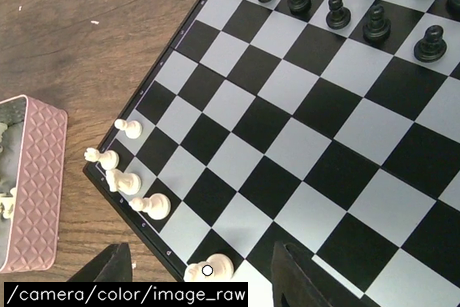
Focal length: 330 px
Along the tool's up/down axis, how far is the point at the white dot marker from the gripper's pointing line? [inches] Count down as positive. 3.0
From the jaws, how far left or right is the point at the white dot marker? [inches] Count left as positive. -0.2
